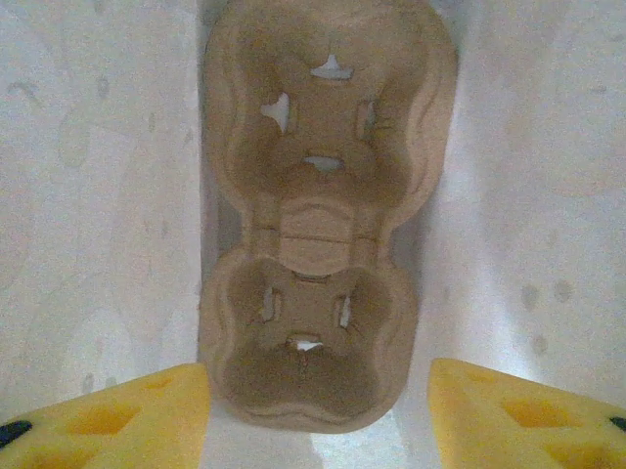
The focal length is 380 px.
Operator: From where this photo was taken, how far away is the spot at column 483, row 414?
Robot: 2.6 in.
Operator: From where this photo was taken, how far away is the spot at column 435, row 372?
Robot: 3.4 in.
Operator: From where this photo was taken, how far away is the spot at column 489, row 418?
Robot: 2.5 in.
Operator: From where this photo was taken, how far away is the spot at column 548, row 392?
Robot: 2.8 in.
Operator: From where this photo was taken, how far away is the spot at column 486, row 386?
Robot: 3.0 in.
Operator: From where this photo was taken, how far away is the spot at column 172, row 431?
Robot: 2.8 in.
